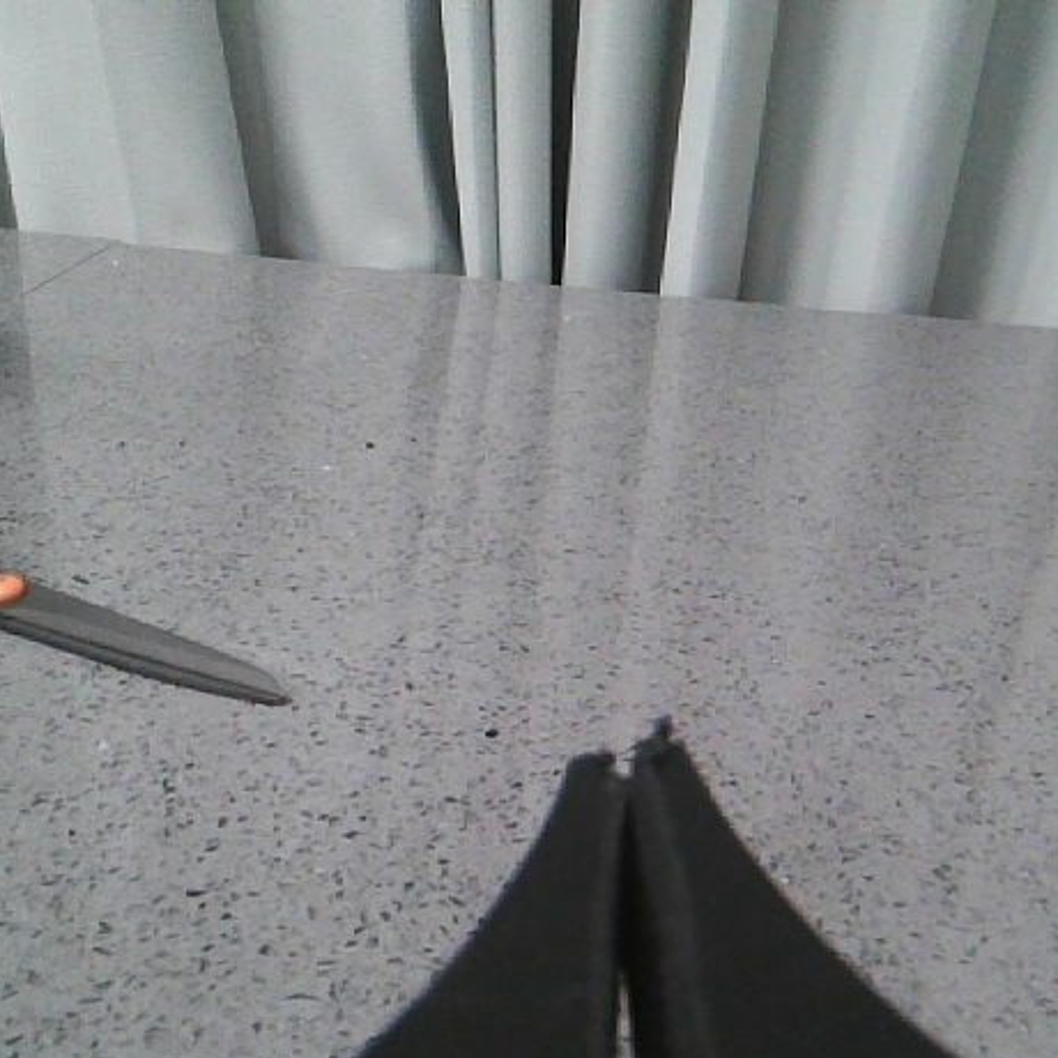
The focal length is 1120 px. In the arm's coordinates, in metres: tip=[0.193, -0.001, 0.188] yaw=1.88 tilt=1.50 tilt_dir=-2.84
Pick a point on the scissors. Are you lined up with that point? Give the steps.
Scissors: at (28, 603)
Going straight down, the gripper lands: below the picture
Gap right in the picture: about -0.143 m
Gap up in the picture: about 0.154 m
Picture right, in the arm's axes = (cos(yaw), sin(yaw)) = (cos(1.88), sin(1.88)) = (-0.304, 0.953)
Picture up, in the arm's axes = (-sin(yaw), cos(yaw)) = (-0.953, -0.304)
Move = gap right * picture right + gap up * picture up = -0.143 * (-0.304, 0.953) + 0.154 * (-0.953, -0.304) = (-0.103, -0.183) m
Target = tip + move = (0.193, -0.001) + (-0.103, -0.183) = (0.090, -0.184) m
Distance to move = sqrt((-0.103)^2 + (-0.183)^2) = 0.210 m
Lined up (within 0.02 m)? 0.210 >= 0.02, so no
